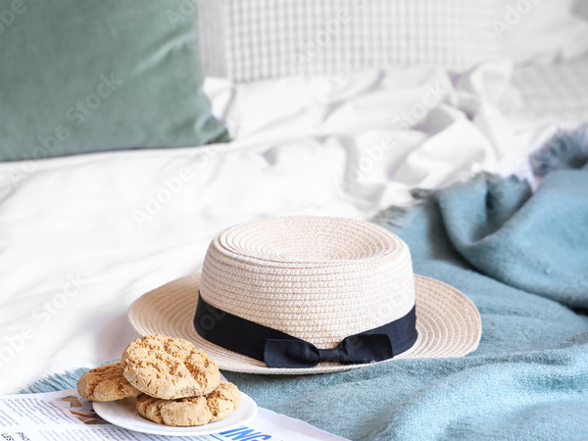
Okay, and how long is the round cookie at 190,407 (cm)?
8.5
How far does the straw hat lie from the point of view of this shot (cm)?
118.5
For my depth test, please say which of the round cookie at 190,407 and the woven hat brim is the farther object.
woven hat brim
